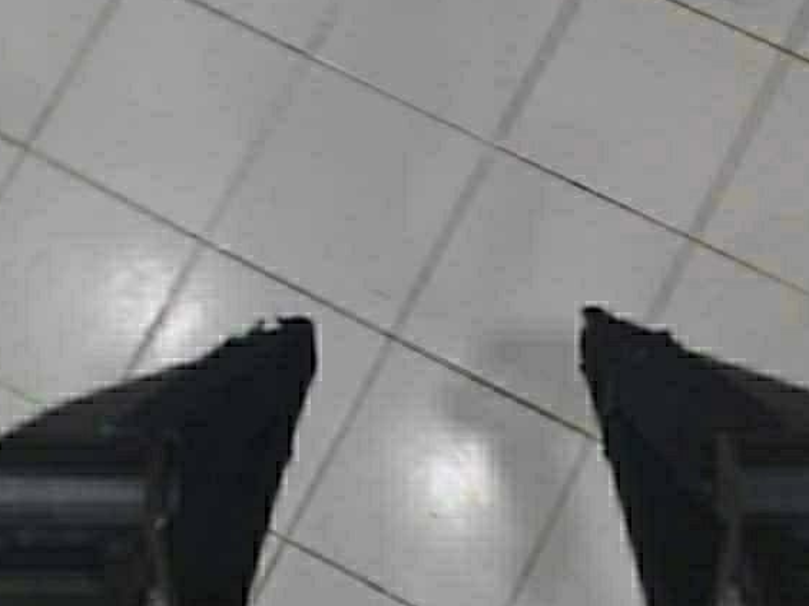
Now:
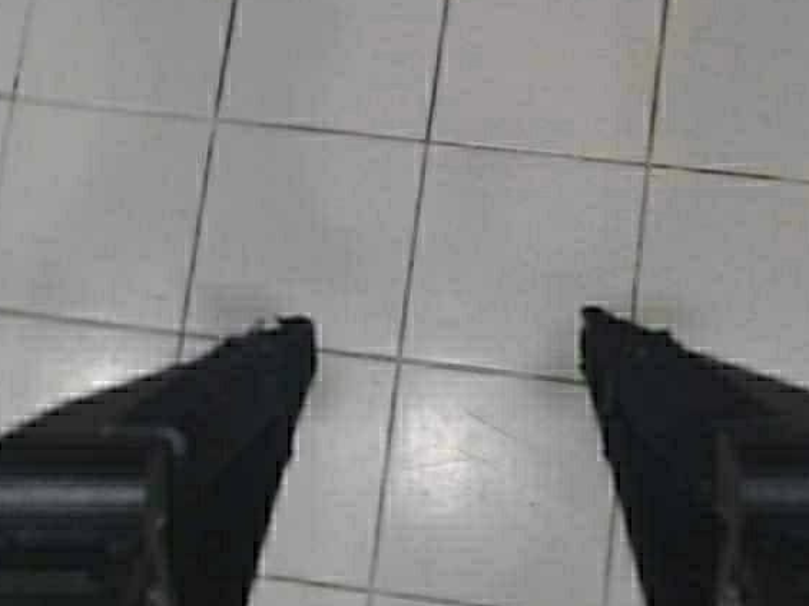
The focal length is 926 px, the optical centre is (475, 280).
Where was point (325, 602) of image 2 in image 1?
out of view
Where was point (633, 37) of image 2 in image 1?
out of view
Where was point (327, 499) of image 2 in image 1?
[473, 565]
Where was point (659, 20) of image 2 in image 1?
out of view
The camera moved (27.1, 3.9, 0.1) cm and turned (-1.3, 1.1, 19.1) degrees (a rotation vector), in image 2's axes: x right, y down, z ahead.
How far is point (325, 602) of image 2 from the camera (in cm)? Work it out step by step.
Same point in image 1: out of view, so can't triangulate
Depth by eye ≈ 114.0 cm
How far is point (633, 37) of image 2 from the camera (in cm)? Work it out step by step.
Same point in image 1: out of view, so can't triangulate
Depth by eye ≈ 118.3 cm
